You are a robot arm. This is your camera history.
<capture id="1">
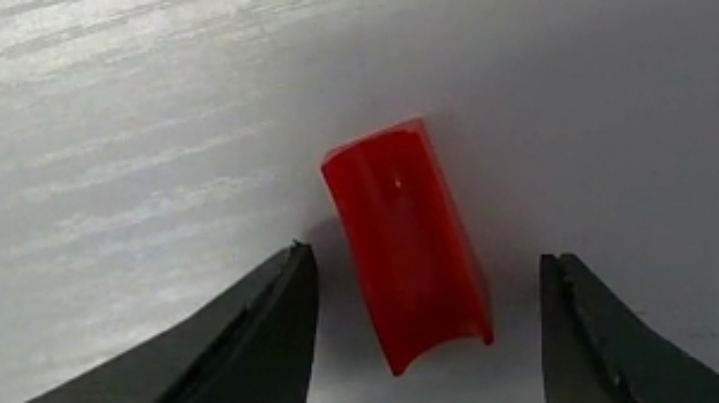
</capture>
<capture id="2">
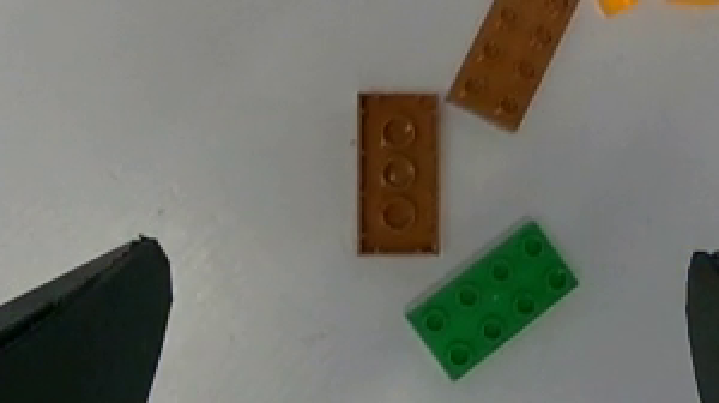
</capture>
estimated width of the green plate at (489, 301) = 3 cm
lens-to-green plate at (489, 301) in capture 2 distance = 37 cm
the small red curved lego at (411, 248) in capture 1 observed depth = 14 cm
